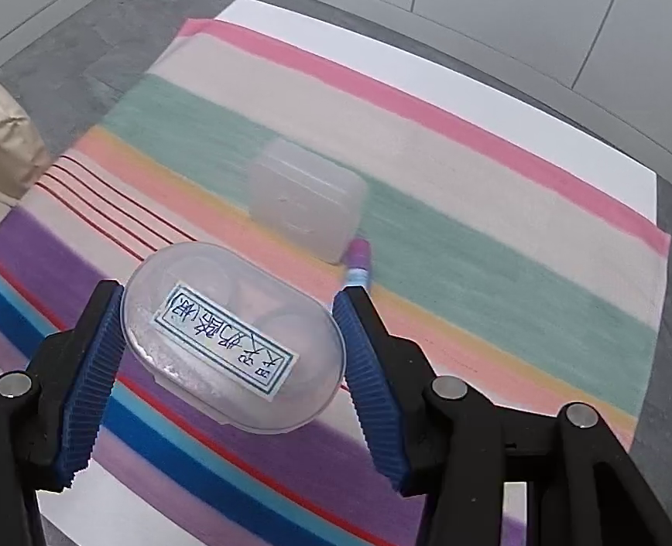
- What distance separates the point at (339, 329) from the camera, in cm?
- About 12.5 cm.
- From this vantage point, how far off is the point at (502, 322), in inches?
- About 14.1 in.
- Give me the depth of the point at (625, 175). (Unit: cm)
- About 44.0 cm.
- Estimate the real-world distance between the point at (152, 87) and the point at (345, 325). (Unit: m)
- About 0.399 m.
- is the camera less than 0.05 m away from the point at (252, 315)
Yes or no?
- No.
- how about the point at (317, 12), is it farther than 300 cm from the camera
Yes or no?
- No.
